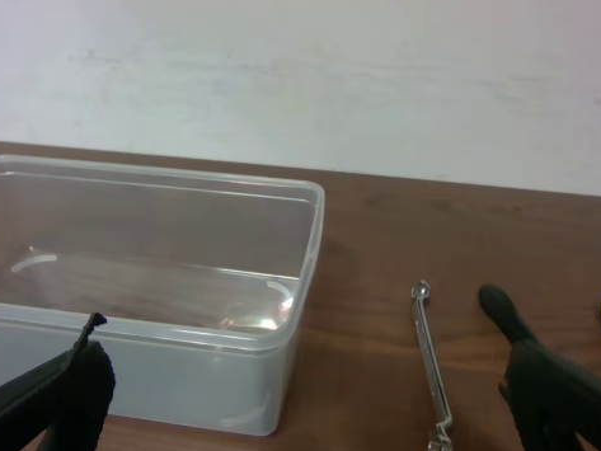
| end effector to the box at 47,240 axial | 28.2 cm |
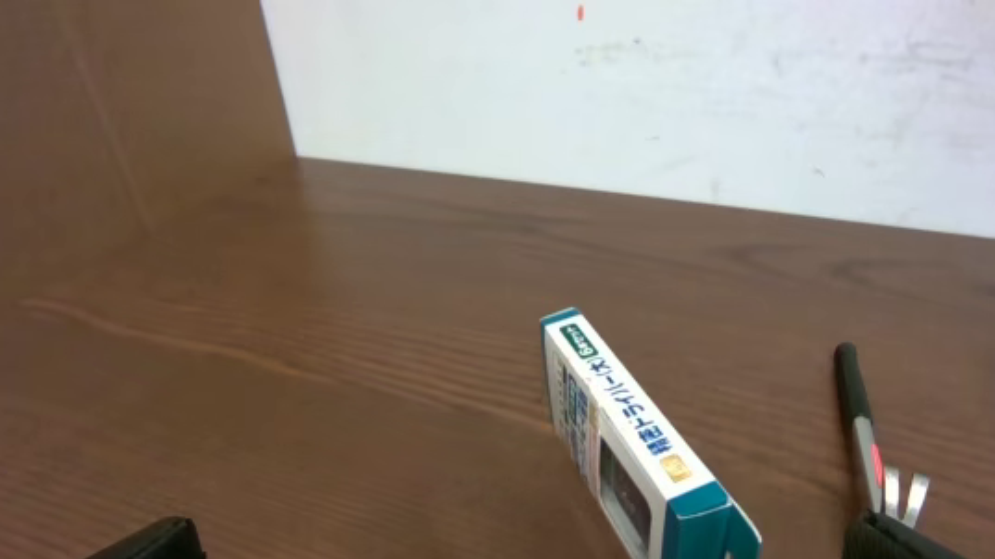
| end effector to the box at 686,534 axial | 8.6 cm |
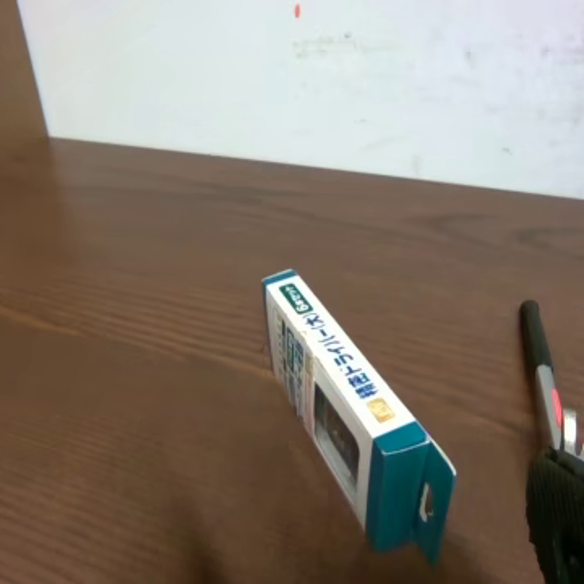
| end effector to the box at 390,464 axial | 8.6 cm |
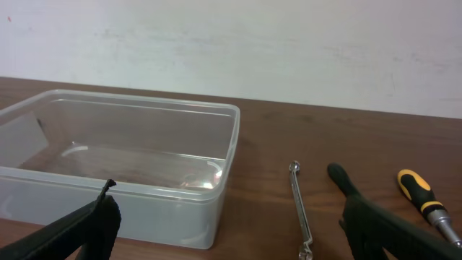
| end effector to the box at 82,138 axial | 28.3 cm |
